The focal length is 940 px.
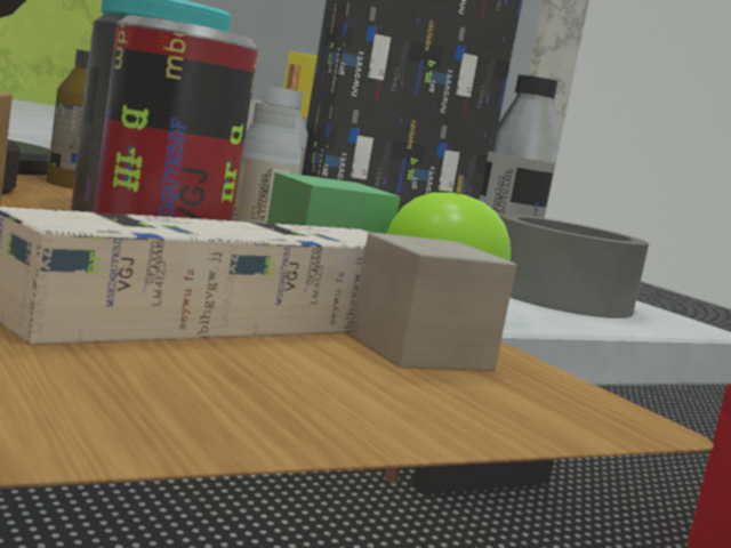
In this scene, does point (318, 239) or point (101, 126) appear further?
point (101, 126)

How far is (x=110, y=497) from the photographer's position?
165.2 centimetres

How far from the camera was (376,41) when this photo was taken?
74.4cm

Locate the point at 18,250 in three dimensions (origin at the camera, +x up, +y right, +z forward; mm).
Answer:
(8, -121, 327)

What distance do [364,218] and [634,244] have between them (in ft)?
0.58

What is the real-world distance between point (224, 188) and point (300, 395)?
0.15 meters

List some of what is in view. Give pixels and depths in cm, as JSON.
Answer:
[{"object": "bottle", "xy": [265, 159], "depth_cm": 63.0}, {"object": "box", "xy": [171, 277], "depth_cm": 35.1}, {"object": "can", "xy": [175, 120], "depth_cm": 41.6}]

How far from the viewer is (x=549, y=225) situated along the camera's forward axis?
655 millimetres

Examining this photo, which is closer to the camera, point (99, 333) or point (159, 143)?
point (99, 333)

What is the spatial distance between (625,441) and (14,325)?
8.62 inches

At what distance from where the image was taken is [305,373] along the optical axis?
34.4 cm

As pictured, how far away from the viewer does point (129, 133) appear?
16.53 inches

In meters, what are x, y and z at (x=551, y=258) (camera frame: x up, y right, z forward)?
(0.009, 0.114, 0.577)

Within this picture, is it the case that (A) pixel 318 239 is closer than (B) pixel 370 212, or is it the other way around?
(A) pixel 318 239

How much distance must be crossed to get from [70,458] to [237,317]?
0.15 metres

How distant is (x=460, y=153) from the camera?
79.4 cm

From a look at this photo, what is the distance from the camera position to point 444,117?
0.78 meters

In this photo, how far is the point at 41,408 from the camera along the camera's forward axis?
264 millimetres
